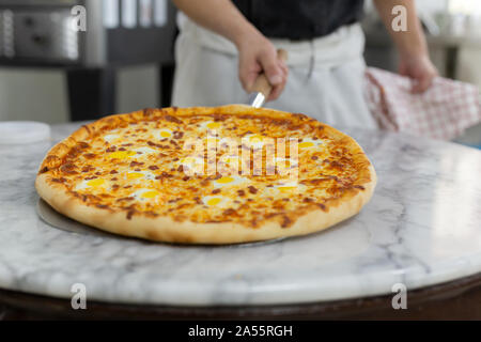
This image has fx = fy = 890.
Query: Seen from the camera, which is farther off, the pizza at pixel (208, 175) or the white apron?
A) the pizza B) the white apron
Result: B) the white apron
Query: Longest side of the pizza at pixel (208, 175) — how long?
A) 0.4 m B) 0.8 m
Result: A) 0.4 m
